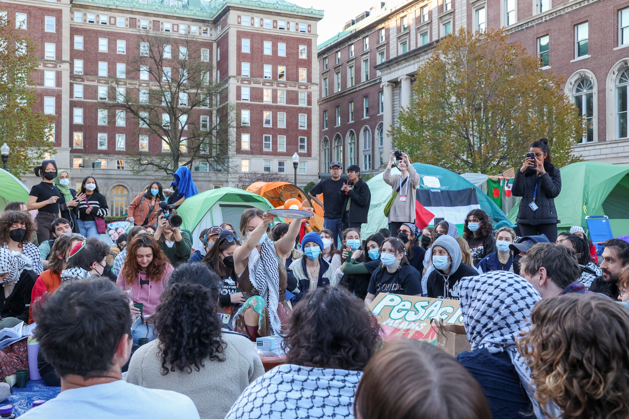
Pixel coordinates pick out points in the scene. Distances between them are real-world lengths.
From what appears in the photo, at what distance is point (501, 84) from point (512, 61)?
51.4 inches

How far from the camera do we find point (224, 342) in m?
3.10

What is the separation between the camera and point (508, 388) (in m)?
2.54

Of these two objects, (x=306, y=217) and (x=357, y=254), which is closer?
(x=306, y=217)

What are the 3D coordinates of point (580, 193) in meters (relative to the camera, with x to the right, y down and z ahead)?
(7.50, -0.44, 15.47)

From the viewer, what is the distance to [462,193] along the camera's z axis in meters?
16.0

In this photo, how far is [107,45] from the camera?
55573mm

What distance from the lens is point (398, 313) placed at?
18.0 ft

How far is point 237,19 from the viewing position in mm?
56599

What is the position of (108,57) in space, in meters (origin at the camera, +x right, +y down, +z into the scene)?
(-20.88, -15.41, 55.67)

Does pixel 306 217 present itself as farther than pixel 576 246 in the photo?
No

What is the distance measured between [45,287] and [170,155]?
44511mm

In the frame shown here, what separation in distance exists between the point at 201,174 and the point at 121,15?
18311mm

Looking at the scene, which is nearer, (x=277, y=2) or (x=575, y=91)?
(x=575, y=91)

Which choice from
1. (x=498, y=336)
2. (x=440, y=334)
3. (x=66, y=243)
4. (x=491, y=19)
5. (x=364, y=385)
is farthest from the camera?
(x=491, y=19)

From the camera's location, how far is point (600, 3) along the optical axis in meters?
31.4

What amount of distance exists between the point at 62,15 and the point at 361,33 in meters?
29.7

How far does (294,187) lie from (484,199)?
240 inches

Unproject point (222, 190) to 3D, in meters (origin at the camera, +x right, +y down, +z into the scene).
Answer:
(-2.58, -0.52, 15.48)

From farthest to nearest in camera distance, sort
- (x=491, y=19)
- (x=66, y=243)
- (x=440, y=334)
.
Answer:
1. (x=491, y=19)
2. (x=66, y=243)
3. (x=440, y=334)

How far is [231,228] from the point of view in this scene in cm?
757

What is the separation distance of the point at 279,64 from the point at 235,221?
151 feet

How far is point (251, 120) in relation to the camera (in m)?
58.3
